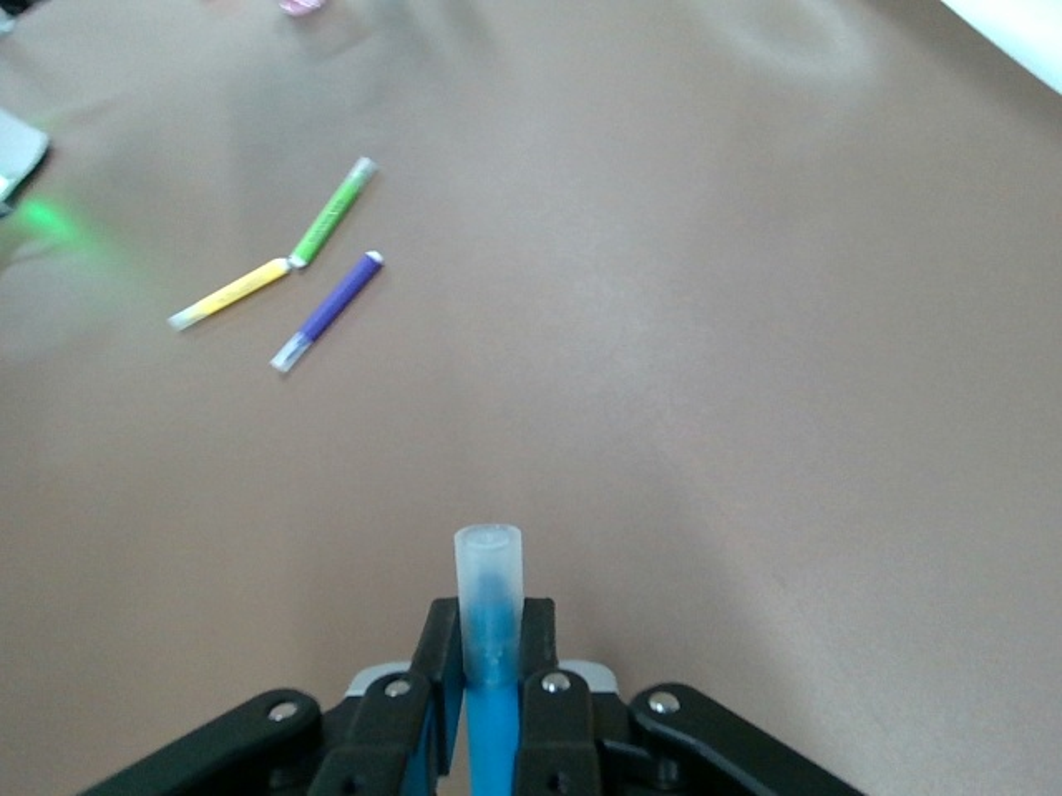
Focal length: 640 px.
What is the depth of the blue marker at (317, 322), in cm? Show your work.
Real size ≈ 13.2 cm
Edges: (276, 369), (379, 253)
Apparent size = √((379 - 276)² + (369 - 253)²) = 155 px
Depth = focal length × real size / apparent size = 640 × 13.2 / 155 = 54.5 cm
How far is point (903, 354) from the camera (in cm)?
37.7
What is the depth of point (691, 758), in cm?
9.7
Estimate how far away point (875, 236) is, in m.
0.42
